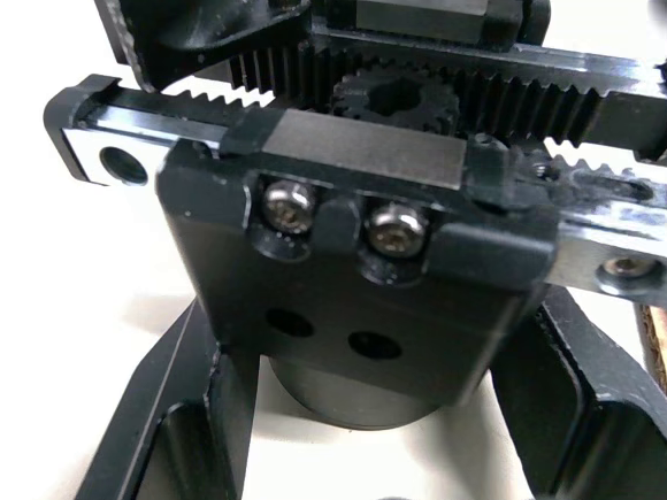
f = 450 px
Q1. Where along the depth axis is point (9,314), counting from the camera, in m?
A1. approximately 0.109 m

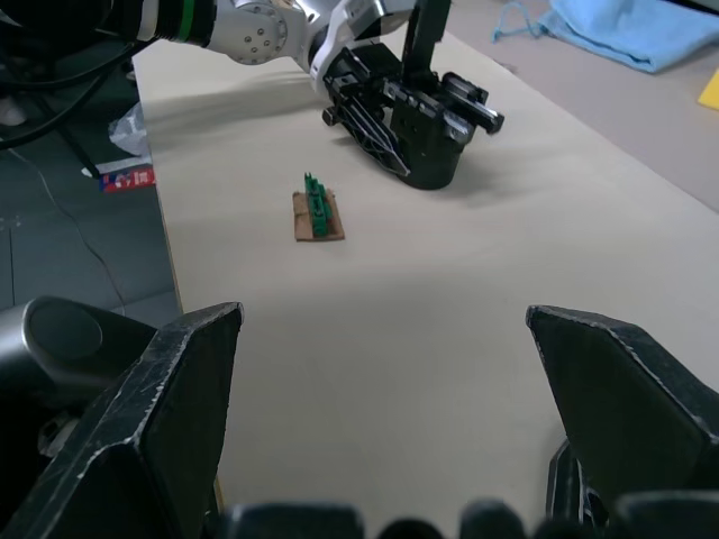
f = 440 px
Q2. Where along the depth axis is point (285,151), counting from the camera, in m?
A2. approximately 0.340 m

